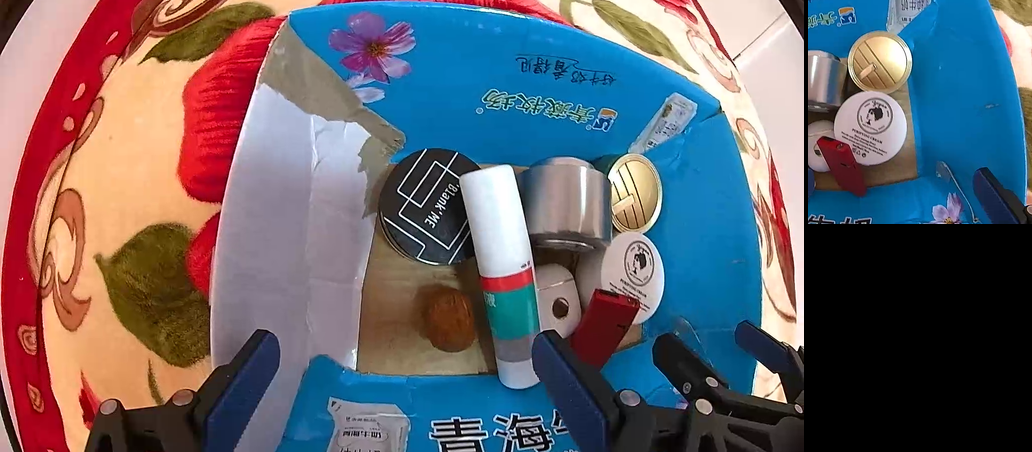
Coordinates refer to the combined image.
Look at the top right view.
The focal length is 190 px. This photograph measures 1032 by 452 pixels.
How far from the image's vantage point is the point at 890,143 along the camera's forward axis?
0.16 meters

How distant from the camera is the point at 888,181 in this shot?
19.1 cm

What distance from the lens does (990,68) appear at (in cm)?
13.0

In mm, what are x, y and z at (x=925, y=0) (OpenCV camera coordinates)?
(8, -108, 165)

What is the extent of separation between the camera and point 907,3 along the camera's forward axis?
0.17 metres

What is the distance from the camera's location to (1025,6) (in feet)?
0.90

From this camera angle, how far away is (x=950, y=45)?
16.3 centimetres

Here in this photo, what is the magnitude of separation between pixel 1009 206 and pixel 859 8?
19.7cm

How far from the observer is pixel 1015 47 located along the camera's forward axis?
25.0 centimetres

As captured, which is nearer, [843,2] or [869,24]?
[843,2]

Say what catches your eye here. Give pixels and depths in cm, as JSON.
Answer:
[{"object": "red lighter", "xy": [841, 166], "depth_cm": 15.0}, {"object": "gold lid", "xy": [880, 64], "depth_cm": 17.6}, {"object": "open blue milk carton box", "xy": [969, 95], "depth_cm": 14.9}, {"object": "silver jar", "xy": [813, 82], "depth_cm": 14.3}, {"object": "white cream jar", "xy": [870, 127], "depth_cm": 16.3}]

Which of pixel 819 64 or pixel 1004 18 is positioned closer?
pixel 819 64

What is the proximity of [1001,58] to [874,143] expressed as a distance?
0.401 ft

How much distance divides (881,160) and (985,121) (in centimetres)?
9.0

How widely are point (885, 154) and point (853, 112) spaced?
0.05 meters

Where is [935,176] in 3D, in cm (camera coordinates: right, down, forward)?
(1.6, 6.2, 17.7)

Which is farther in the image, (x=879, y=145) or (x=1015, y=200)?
(x=879, y=145)

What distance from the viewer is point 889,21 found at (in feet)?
0.60
